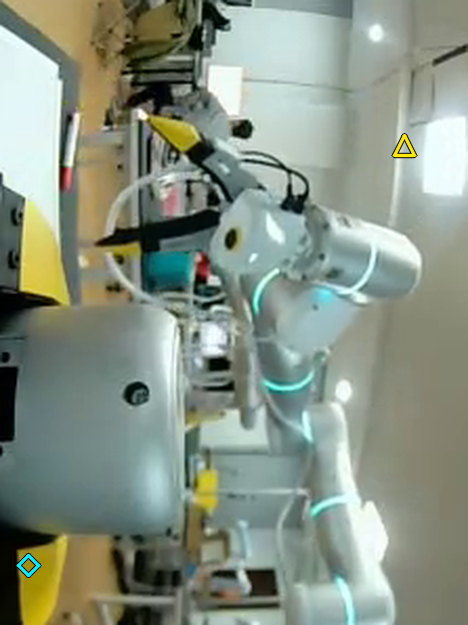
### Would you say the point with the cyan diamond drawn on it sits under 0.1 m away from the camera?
Yes

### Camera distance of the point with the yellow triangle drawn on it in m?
~3.69 m

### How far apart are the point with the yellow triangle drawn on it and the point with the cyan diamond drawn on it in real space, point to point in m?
~4.26 m

